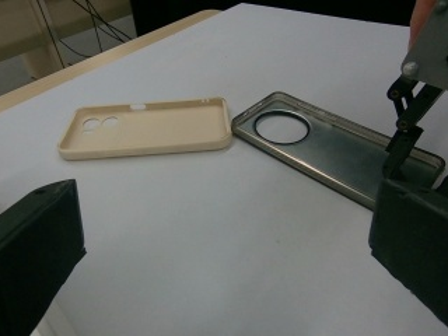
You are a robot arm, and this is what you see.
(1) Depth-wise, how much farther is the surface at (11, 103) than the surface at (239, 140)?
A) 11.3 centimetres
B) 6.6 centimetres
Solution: A)
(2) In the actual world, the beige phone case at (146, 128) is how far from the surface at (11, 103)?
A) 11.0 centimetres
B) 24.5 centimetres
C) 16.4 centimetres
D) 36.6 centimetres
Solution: B)
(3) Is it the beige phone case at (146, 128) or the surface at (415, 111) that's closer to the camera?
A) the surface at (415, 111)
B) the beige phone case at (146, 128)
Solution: A)
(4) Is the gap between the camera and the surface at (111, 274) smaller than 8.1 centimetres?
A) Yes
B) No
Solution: B)
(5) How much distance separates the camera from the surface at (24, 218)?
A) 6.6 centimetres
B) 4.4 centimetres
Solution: A)
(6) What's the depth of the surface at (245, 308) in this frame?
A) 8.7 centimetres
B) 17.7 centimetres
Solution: B)
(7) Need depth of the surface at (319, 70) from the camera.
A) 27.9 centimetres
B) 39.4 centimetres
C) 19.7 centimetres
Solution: B)
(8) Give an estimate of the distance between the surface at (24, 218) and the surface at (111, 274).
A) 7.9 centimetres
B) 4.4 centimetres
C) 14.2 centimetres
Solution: C)
